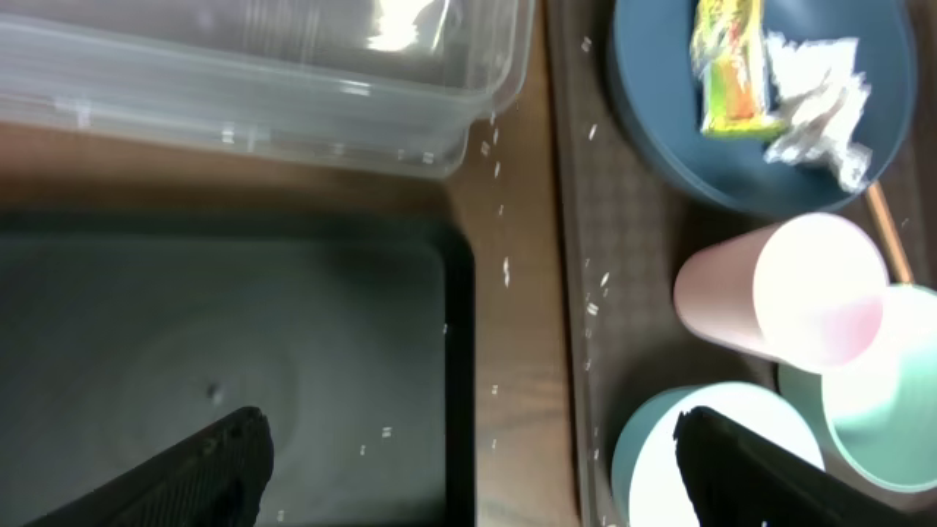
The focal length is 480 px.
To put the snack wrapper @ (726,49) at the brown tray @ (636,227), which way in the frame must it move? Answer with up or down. down
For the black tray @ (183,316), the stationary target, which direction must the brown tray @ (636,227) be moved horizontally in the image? left
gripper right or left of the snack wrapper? left
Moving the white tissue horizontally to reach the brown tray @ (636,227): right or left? left
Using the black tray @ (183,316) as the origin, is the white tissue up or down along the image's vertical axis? up
